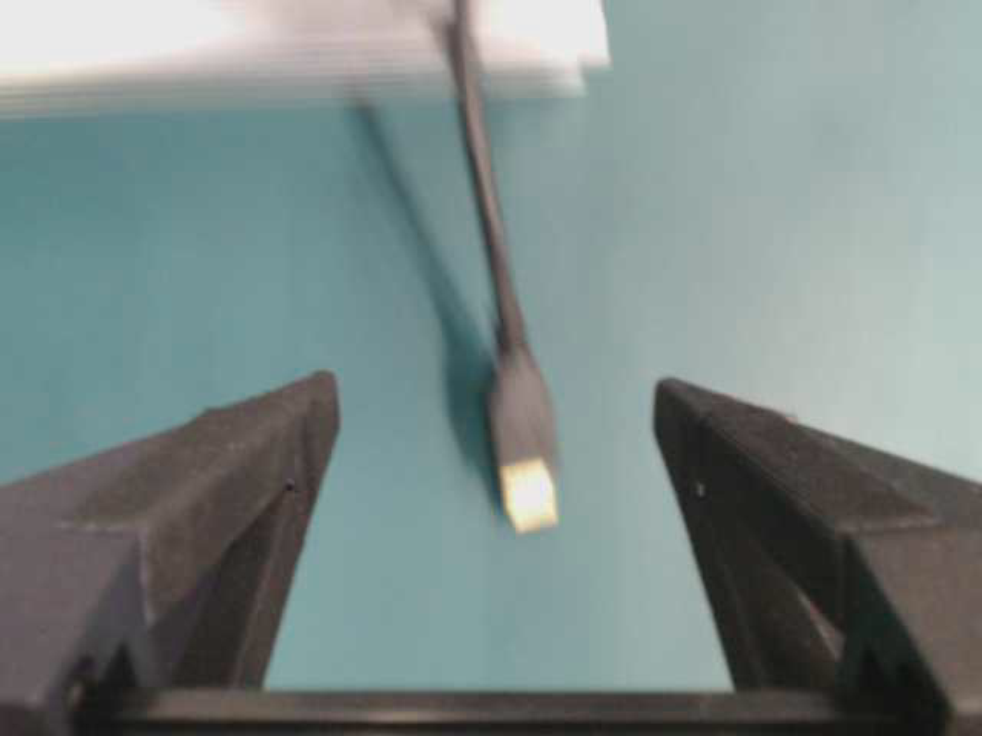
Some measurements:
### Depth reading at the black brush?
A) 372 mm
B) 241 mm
B

